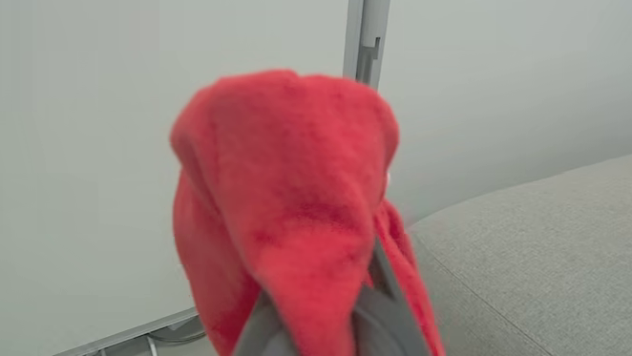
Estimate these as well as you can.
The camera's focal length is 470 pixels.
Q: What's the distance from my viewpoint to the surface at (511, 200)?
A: 58.9 centimeters.
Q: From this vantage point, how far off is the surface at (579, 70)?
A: 100.8 centimeters.
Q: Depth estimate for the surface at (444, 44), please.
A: 79.0 centimeters.
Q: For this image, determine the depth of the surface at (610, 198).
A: 57.3 centimeters.
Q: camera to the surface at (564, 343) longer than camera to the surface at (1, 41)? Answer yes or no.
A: No.
